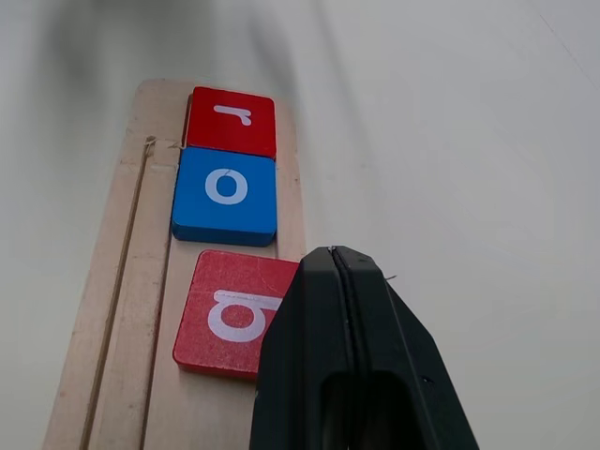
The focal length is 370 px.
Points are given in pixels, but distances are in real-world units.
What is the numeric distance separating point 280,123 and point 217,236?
2.21 inches

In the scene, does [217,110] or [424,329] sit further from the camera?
[217,110]

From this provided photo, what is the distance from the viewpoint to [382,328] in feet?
0.208

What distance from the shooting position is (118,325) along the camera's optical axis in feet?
0.310

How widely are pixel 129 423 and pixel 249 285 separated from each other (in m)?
0.041

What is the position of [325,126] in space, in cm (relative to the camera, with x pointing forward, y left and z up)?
(16.1, -1.3, 4.3)

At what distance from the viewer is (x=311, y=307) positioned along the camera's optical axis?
0.068m

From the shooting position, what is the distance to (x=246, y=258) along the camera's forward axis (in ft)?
0.331

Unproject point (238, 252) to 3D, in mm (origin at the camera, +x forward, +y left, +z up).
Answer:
(112, 17, -8)

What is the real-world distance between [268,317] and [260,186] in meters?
0.046

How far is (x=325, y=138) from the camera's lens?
157 mm

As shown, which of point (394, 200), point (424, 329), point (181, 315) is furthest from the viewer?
point (394, 200)

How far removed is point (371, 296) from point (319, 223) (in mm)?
67

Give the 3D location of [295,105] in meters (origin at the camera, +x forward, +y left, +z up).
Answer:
(0.162, 0.000, 0.052)

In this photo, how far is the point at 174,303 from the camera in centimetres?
10.1

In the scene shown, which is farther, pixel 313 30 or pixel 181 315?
pixel 313 30

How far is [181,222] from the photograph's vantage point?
106 millimetres

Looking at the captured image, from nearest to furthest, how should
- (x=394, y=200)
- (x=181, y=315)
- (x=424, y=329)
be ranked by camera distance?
(x=424, y=329)
(x=181, y=315)
(x=394, y=200)

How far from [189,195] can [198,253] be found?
0.058ft

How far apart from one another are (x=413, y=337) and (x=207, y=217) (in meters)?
0.067

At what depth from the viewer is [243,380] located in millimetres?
91

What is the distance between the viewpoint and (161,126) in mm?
129

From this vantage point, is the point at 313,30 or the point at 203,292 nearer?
the point at 203,292
